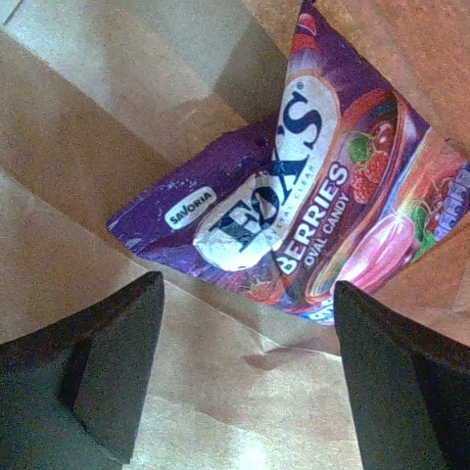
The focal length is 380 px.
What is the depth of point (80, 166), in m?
0.154
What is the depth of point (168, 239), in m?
0.158
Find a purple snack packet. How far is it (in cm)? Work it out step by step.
Location: (329, 191)
Endpoints: (214, 283), (398, 94)
Span in pixels = √((398 − 214)² + (283 − 94)²) = 264 px
Actual span ≈ 10.8 cm
Distance = focal length × actual span ÷ span in pixels = 380 × 10.8 ÷ 264 = 15.5 cm
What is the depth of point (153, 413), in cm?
15.5
